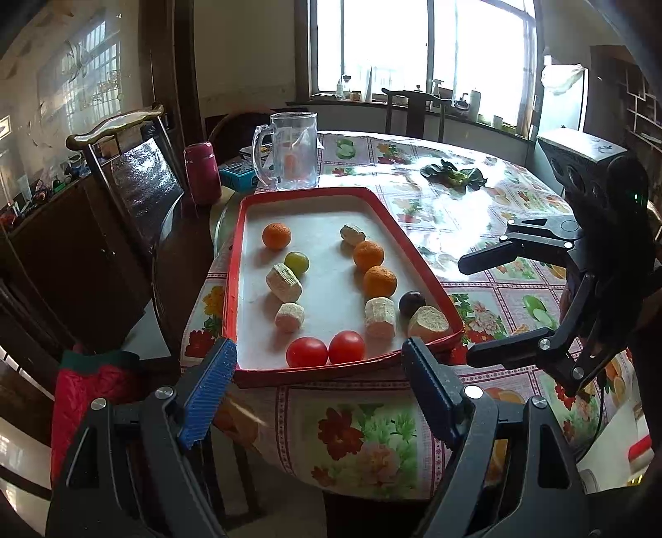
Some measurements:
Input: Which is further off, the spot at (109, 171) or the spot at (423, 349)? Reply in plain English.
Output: Between the spot at (109, 171) and the spot at (423, 349), the more distant from the lens is the spot at (109, 171).
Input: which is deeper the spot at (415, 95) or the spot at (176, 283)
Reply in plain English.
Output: Comparing how far the spot at (415, 95) and the spot at (176, 283) are from the camera, the farther is the spot at (415, 95).
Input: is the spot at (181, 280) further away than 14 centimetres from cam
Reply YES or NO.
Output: YES
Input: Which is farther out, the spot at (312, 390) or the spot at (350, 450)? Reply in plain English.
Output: Of the pair the spot at (312, 390) and the spot at (350, 450), the one farther out is the spot at (312, 390).
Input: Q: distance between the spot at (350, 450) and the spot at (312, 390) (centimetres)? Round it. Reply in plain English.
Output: The spot at (350, 450) and the spot at (312, 390) sit about 6 centimetres from each other.
